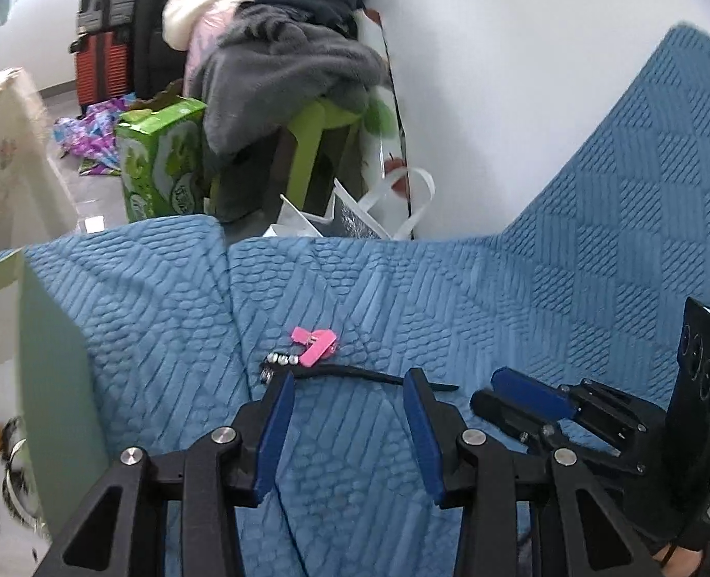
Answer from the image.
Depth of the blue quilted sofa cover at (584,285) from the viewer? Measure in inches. Approx. 12.6 inches
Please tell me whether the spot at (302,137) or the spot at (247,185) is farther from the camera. The spot at (247,185)
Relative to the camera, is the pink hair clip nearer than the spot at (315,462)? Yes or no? No
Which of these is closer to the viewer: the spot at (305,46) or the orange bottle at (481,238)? Can't see any orange bottle
